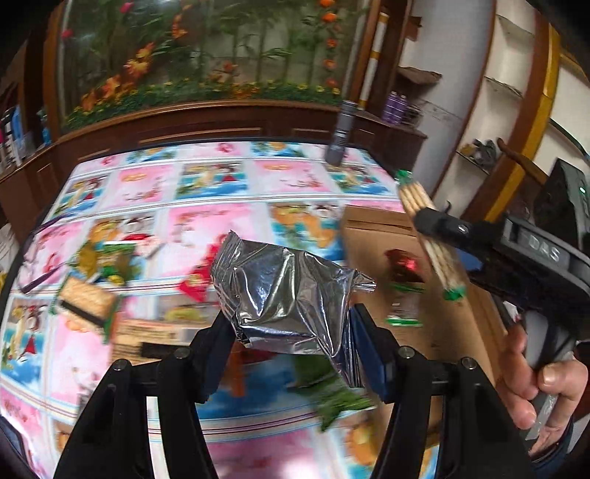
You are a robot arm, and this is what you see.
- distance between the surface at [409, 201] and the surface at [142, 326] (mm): 241
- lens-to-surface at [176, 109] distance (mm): 845
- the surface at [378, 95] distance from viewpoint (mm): 1198
